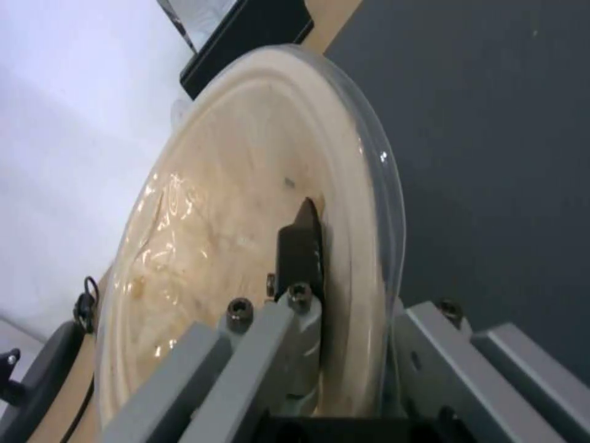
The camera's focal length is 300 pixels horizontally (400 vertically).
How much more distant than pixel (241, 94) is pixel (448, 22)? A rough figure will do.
73 millimeters
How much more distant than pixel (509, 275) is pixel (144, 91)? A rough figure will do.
427 millimeters
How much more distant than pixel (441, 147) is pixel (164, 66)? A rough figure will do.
372 millimeters
